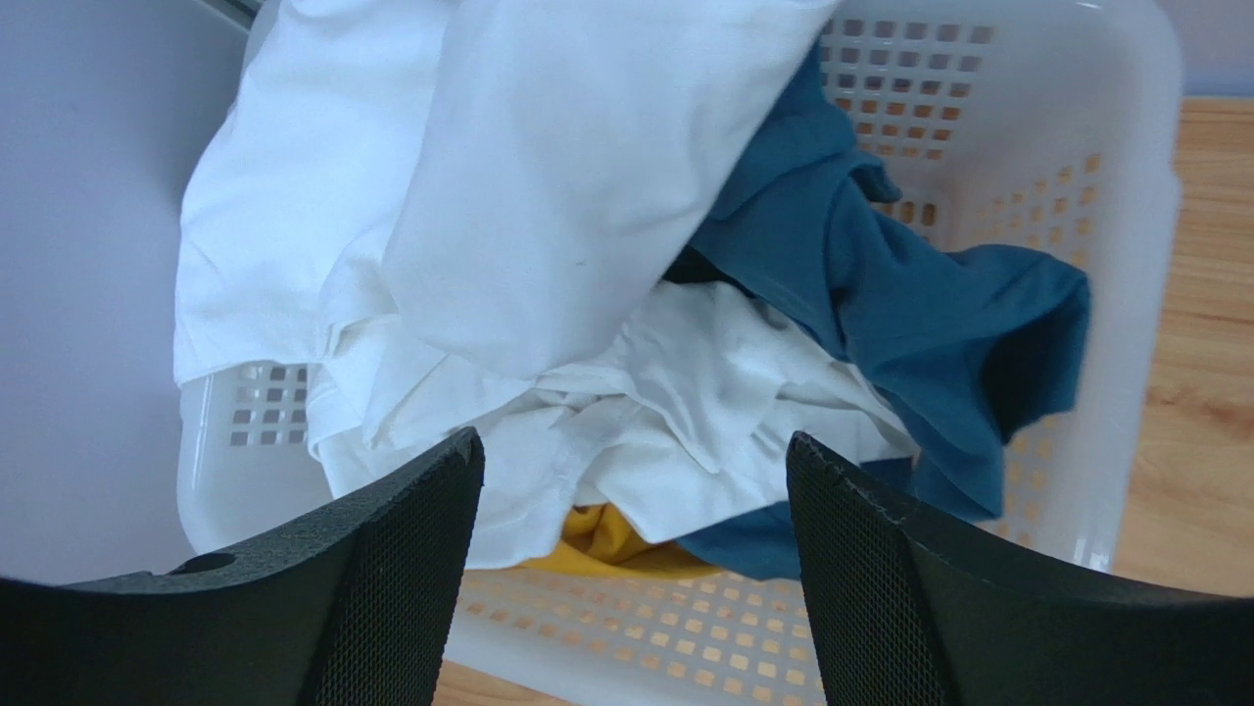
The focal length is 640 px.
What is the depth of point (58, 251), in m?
0.239
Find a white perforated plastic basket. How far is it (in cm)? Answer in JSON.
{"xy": [1007, 96], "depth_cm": 21.7}
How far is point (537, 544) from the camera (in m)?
0.243
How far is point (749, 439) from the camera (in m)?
0.242
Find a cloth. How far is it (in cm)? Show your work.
Location: (602, 550)
Edges: (621, 576), (624, 517)
Size in pixels = sqrt((624 - 621)**2 + (576 - 517)**2) = 59 px
Real size ~ 2.5 cm
Distance from the camera = focal length * real size / size in pixels = 640 * 2.5 / 59 = 27.1 cm
